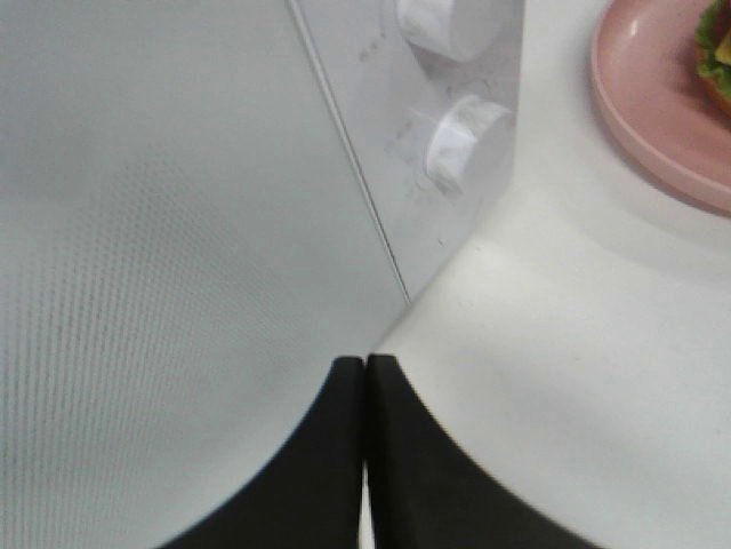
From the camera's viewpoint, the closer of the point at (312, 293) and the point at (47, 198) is the point at (47, 198).
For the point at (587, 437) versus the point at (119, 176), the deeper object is the point at (587, 437).
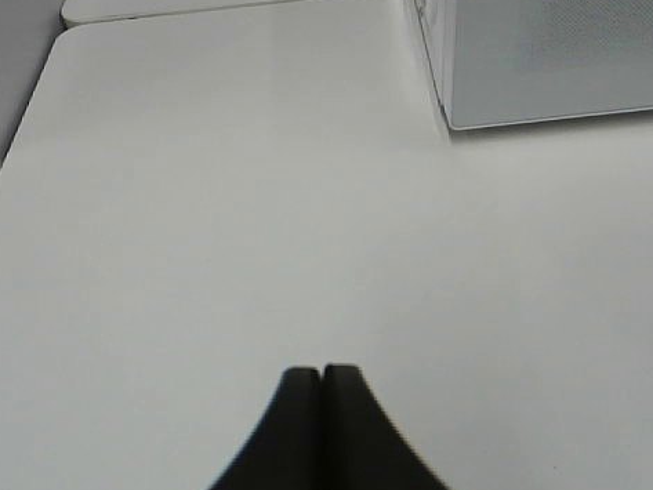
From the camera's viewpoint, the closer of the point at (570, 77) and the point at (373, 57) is the point at (570, 77).
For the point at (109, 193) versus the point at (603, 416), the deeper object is the point at (109, 193).
